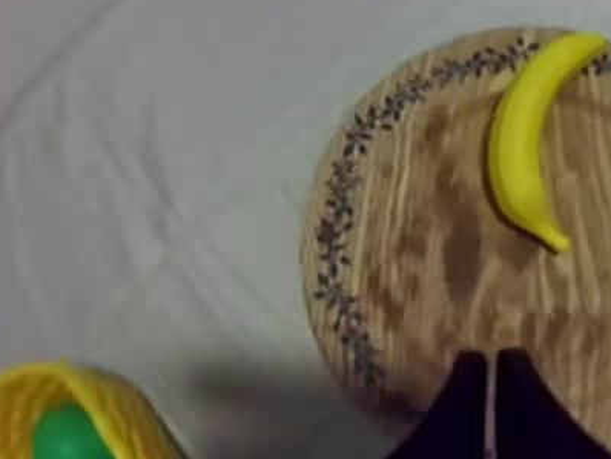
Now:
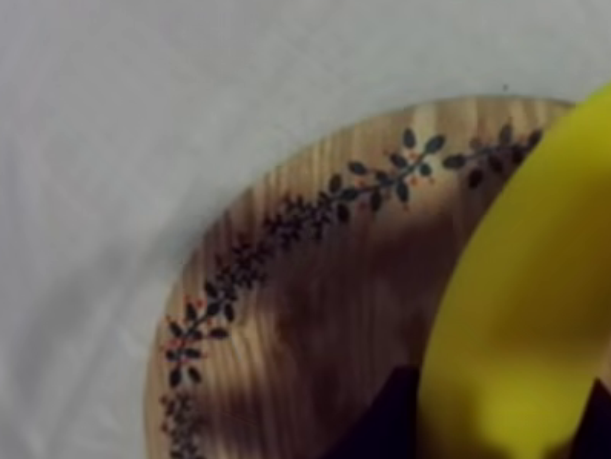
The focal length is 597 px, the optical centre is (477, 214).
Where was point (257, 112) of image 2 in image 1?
[433, 19]
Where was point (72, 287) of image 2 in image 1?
[277, 98]
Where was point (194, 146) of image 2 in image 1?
[390, 30]
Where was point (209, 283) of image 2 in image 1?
[388, 97]
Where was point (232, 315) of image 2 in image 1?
[398, 117]
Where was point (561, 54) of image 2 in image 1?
[606, 20]
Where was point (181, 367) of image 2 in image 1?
[355, 144]
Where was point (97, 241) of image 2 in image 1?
[306, 72]
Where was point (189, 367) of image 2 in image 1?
[360, 144]
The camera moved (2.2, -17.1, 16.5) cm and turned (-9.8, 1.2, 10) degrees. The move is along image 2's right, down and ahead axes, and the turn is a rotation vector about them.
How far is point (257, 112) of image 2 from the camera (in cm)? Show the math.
In image 1: (433, 19)
Lens distortion: too large to triangulate
Depth ≈ 24.8 cm
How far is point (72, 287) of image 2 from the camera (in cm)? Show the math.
In image 1: (277, 98)
Lens distortion: too large to triangulate
Depth ≈ 24.9 cm
